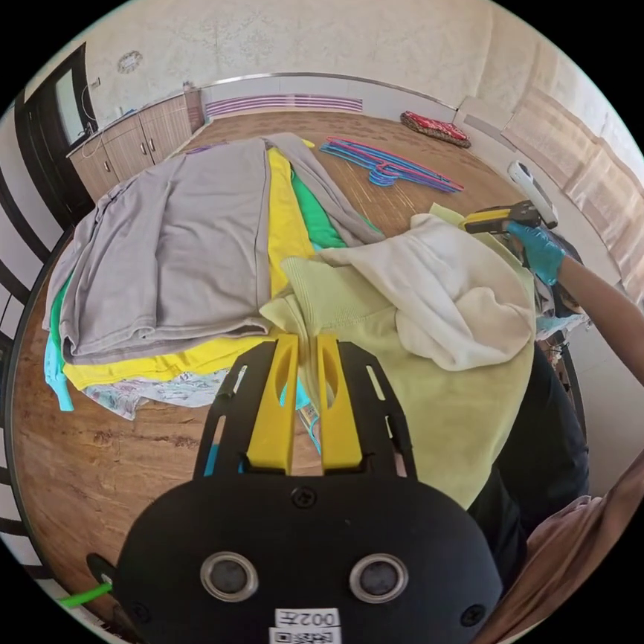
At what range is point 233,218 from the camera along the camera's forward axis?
297 millimetres

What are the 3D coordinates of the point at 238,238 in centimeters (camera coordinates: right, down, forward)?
(-11.9, -12.2, 27.7)

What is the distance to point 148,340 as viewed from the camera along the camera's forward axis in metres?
0.221

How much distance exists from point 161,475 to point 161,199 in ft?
3.098

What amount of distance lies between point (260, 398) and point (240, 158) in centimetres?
51.7

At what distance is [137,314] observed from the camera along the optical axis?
0.208 metres

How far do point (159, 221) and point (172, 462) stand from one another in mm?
842

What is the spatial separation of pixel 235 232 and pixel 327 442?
1.009 feet

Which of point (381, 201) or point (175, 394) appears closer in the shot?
point (175, 394)

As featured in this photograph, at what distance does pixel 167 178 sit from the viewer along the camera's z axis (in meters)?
0.380

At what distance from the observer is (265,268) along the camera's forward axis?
0.868 ft

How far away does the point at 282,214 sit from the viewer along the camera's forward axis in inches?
12.13

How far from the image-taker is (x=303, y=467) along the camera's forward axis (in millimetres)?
631

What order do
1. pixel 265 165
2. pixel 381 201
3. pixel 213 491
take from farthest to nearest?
pixel 381 201, pixel 265 165, pixel 213 491

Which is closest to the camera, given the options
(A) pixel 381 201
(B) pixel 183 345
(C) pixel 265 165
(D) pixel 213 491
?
(D) pixel 213 491

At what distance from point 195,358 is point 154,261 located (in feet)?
0.495

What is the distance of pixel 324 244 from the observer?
0.997 ft

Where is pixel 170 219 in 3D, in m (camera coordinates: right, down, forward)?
(-0.262, -0.183, 0.287)

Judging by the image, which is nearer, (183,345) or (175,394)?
(183,345)

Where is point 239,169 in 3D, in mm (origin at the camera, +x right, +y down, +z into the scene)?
(-169, -323, 355)

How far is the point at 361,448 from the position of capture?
6.2 centimetres

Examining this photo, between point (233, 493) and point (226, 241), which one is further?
point (226, 241)

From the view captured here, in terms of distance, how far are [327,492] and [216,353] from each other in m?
0.211
